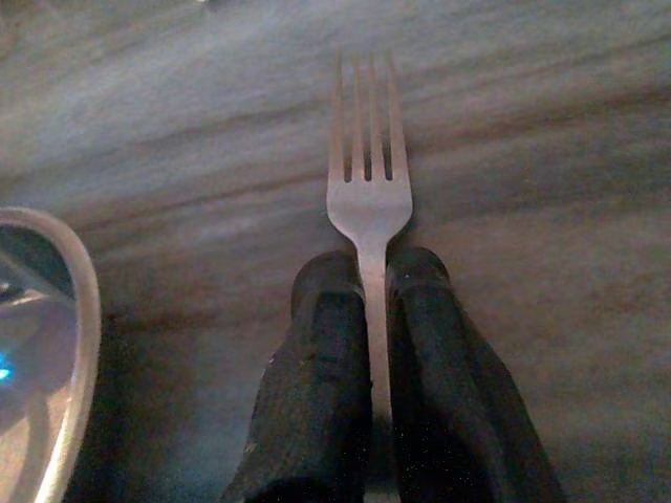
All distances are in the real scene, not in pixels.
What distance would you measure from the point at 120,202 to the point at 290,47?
88 mm

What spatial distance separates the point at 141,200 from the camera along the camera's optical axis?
0.475 ft

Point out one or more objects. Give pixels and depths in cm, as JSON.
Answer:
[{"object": "fork", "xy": [368, 178], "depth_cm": 12.4}]

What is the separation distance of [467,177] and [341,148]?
4.0 centimetres

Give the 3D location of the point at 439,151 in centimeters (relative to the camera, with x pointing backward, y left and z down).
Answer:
(-11.6, -2.9, -2.6)

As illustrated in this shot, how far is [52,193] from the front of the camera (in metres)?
0.17

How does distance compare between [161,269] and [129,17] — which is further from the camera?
[129,17]

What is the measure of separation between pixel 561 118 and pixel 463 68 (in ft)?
0.12

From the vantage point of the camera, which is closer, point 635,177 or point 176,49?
point 635,177

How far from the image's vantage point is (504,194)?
0.10 metres

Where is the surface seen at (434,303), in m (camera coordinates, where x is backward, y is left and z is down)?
(-0.079, -0.019, 0.011)

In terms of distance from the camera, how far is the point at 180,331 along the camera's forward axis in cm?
11.0

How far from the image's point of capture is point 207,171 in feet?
0.47

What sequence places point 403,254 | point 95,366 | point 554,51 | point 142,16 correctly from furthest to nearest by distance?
point 142,16 → point 554,51 → point 403,254 → point 95,366

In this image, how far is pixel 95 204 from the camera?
0.499ft

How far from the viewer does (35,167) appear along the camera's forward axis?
181 millimetres

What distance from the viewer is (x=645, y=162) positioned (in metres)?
0.10

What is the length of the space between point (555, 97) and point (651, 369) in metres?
0.07
